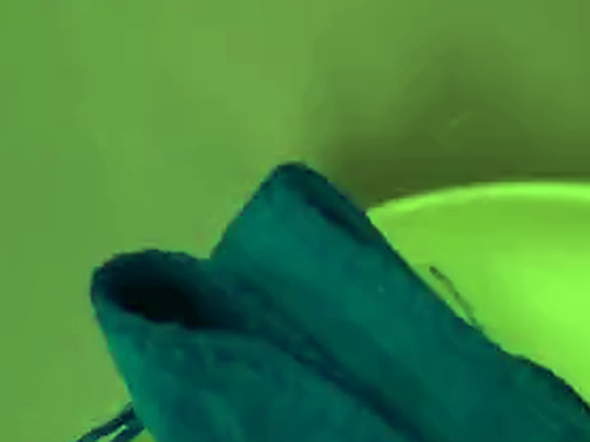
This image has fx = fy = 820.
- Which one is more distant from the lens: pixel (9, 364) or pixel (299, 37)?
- pixel (9, 364)
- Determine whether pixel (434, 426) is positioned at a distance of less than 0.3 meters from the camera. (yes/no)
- yes
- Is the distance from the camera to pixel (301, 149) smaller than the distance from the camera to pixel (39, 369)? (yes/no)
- yes
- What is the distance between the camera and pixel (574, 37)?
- 0.145 meters
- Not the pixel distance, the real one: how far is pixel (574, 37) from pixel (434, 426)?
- 0.074 meters
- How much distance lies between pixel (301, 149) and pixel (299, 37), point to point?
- 0.021 meters
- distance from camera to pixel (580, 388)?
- 0.153 meters
